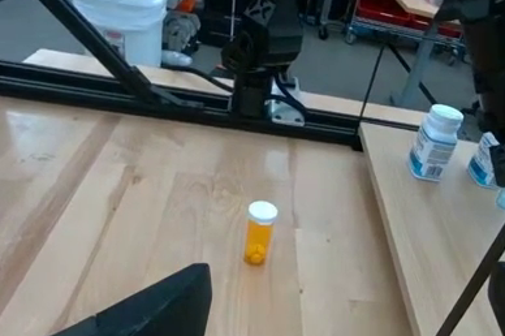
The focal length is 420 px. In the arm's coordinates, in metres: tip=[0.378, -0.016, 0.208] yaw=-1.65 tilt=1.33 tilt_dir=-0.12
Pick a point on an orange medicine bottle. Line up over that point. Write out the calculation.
Orange medicine bottle: pixel (262, 209)
Spot straight below the gripper: below the image
Gap right in the image ≈ -0.026 m
Gap up in the image ≈ 0.235 m
Image right, in the arm's axes = (cos(yaw), sin(yaw)) = (cos(-1.65), sin(-1.65)) = (-0.079, -0.997)
Image up, in the arm's axes = (-sin(yaw), cos(yaw)) = (0.997, -0.079)
Move = gap right × image right + gap up × image up = -0.026 × (-0.079, -0.997) + 0.235 × (0.997, -0.079) = (0.236, 0.007) m
Target = tip + move = (0.378, -0.016) + (0.236, 0.007) = (0.614, -0.009) m
Length of the move = √(0.236² + 0.007²) = 0.236 m
Lined up already (within 0.02 m)? 0.236 ≥ 0.02, so no
